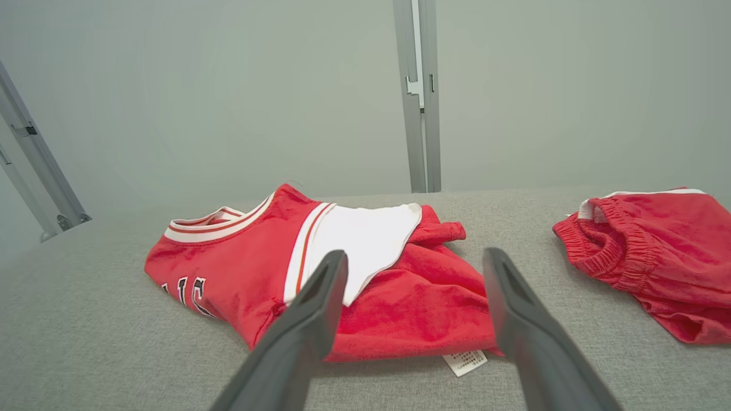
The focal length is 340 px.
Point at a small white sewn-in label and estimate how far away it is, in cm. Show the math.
Pixel: (462, 361)
Edge pixels: (450, 366), (481, 351)
Span in pixels = sqrt((481 - 450)^2 + (366 - 351)^2) = 34 px
True span ≈ 2.5 cm
Distance = focal length * true span / span in pixels = 340 * 2.5 / 34 = 25.0 cm
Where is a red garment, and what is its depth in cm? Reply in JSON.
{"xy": [661, 244], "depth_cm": 26.7}
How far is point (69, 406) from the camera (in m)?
0.245
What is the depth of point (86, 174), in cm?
90.6
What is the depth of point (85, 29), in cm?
71.8
